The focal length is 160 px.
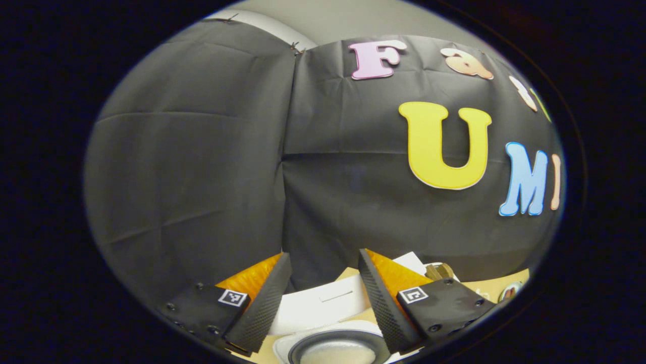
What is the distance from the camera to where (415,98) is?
1.437 feet

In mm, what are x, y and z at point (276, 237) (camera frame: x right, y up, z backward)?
(-227, -304, -726)

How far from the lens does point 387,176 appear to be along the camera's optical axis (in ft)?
1.728

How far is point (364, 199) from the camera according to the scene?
1.902ft

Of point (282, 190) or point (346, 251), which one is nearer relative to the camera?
point (346, 251)

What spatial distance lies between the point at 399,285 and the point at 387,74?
737mm

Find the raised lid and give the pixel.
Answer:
(323, 306)

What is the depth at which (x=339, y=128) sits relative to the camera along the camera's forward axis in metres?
0.596

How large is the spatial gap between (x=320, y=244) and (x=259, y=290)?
2.231ft

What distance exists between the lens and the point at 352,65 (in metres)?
0.553

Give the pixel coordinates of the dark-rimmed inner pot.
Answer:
(332,345)

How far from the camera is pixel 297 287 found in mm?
812

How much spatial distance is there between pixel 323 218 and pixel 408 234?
0.348m

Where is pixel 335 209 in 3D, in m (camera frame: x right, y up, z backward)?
(0.050, -0.116, -0.628)

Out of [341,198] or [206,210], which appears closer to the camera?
[206,210]

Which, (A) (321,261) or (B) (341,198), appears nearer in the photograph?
(B) (341,198)

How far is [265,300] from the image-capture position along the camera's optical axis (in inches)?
2.75

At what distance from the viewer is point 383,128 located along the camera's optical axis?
20.22 inches

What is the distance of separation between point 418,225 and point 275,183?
61.8 centimetres
